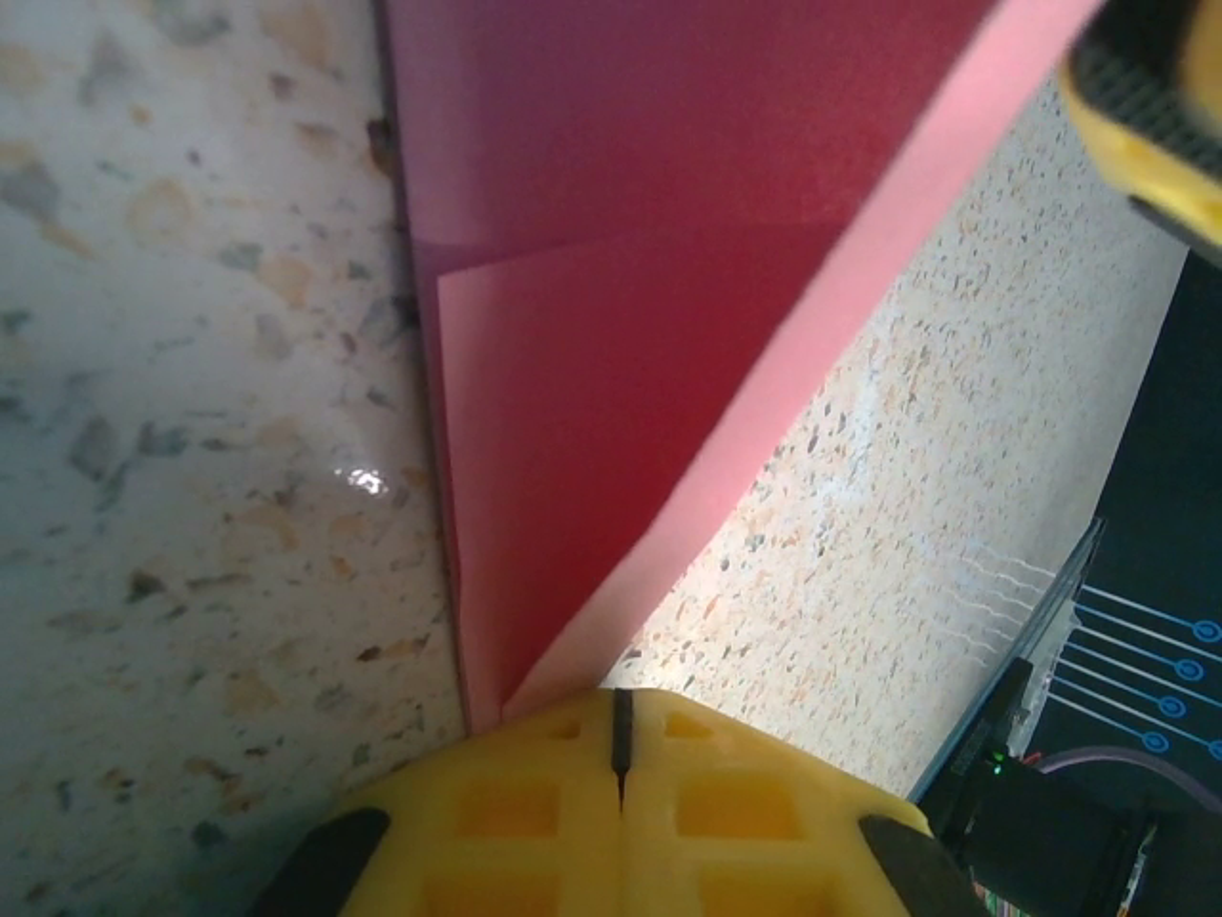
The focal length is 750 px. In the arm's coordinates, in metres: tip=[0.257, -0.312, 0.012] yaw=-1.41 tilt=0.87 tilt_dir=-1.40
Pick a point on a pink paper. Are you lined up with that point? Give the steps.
Pink paper: pixel (638, 176)
Spot straight below the gripper: (598, 715)
Gap right in the picture ≈ -0.013 m, after correcting for the viewing angle (in raw pixels, the point is right of the landing spot)
Gap up in the picture ≈ 0.067 m
Picture right, in the arm's axes = (cos(yaw), sin(yaw)) = (cos(-1.41), sin(-1.41)) = (0.160, -0.987)
Picture up, in the arm's axes = (-sin(yaw), cos(yaw)) = (0.987, 0.160)
Move = gap right × picture right + gap up × picture up = -0.013 × (0.160, -0.987) + 0.067 × (0.987, 0.160) = (0.064, 0.024) m
New position = tip + move = (0.257, -0.312) + (0.064, 0.024) = (0.321, -0.288) m
Distance to move = √(0.064² + 0.024²) = 0.068 m
Lined up (within 0.02 m)? 0.068 ≥ 0.02, so no
